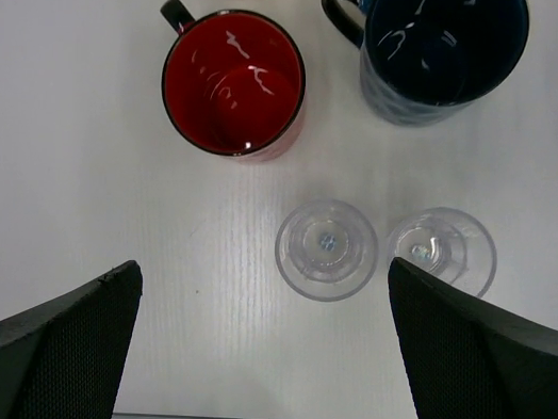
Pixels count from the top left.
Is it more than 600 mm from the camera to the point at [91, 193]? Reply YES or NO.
NO
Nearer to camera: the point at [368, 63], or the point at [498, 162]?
the point at [368, 63]
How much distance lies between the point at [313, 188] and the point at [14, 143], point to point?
264 mm
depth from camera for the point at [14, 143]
357 mm
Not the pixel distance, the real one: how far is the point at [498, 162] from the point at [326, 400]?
225 mm
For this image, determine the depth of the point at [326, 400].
327 mm
